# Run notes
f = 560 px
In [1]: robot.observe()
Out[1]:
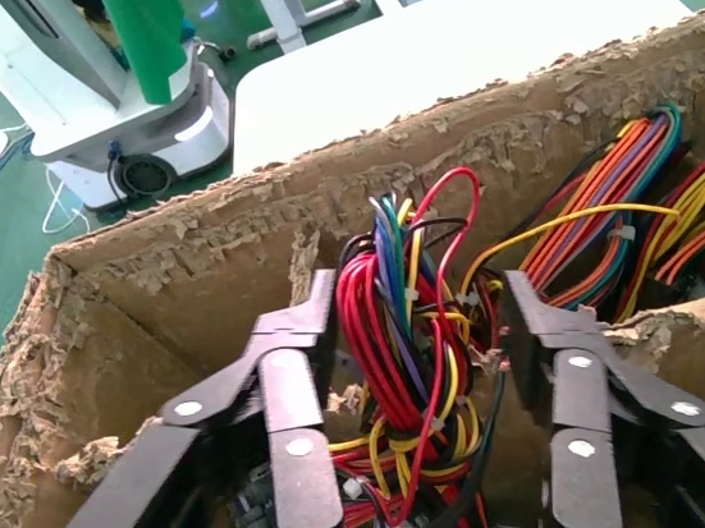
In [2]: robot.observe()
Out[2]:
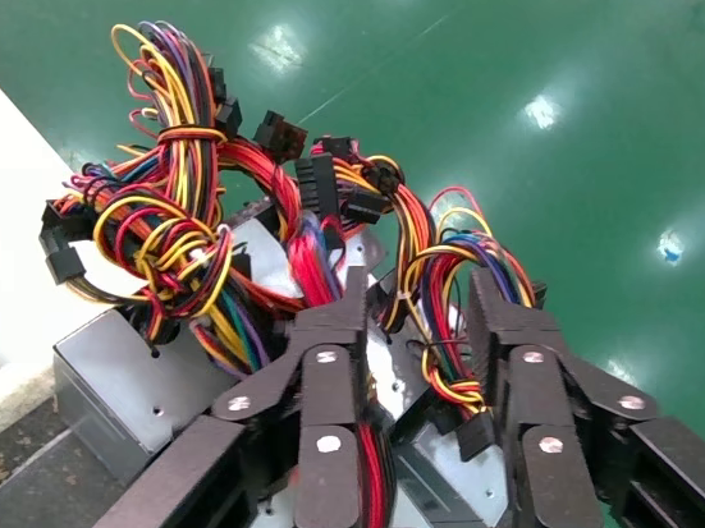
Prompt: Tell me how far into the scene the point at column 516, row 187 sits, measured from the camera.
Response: 177.7 cm

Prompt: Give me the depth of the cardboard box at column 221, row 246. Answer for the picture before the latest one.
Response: 24.5 cm

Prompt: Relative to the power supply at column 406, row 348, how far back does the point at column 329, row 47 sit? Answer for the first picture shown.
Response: 71.1 cm

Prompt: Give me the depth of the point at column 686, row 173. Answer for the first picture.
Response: 21.6 cm

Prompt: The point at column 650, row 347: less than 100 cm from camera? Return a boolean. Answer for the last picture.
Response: False

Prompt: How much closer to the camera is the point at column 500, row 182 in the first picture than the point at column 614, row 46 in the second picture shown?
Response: 208.0 cm

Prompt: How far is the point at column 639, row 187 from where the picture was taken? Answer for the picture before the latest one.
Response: 19.8 cm

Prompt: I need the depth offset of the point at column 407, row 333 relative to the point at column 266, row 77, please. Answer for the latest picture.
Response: -135.1 cm

